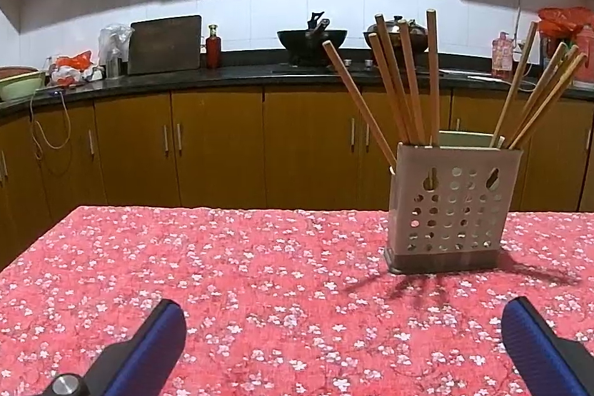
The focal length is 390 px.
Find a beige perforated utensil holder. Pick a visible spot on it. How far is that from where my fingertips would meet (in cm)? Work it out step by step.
Where the fingertips would meet: at (344, 297), depth ≈ 13.1 cm
Beige perforated utensil holder: at (448, 204), depth ≈ 38.3 cm
Ahead = object depth - fingertip depth = 38.3 - 13.1 = 25.2 cm
Right of the fingertips ≈ 10.6 cm
Down from the fingertips ≈ -2.7 cm
Total distance = √(ahead² + right² + down²) = √(25.2² + 10.6² + (-2.7)²) = 27.5 cm
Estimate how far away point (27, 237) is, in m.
1.30
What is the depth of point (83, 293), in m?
0.33
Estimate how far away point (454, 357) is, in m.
0.29
